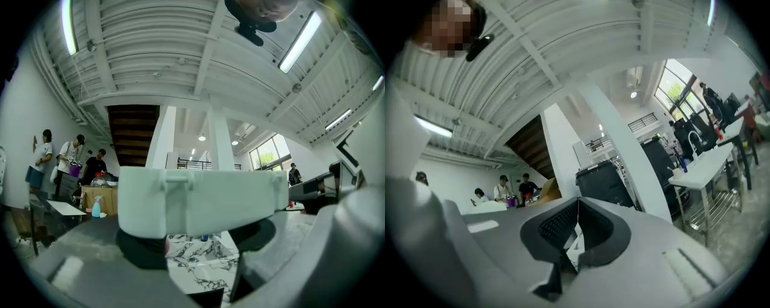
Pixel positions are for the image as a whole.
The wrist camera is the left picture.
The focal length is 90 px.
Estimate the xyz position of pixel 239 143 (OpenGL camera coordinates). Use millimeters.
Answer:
(3242, 1026, -6222)

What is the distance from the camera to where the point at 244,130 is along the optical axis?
16.760ft

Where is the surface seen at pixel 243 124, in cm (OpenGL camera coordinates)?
(273.5, 186.7, -467.3)

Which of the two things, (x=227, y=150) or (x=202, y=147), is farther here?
(x=202, y=147)

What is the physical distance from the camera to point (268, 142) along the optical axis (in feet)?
15.87

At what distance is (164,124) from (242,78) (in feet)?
5.15

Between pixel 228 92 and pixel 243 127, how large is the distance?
13.716 feet

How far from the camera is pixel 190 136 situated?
6.11 metres

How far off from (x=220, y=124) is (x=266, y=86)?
1296 mm

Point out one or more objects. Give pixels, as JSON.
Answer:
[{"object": "soap dish", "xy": [201, 202]}]

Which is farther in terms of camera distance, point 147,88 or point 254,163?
point 254,163

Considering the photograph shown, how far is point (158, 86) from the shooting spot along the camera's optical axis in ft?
4.36

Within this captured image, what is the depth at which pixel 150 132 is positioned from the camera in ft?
6.41

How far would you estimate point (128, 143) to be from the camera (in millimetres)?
1959

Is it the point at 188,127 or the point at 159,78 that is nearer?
the point at 159,78

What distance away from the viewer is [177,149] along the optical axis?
244.15 inches

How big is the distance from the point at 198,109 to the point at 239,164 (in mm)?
6540

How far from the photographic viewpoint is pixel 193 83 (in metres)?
1.34
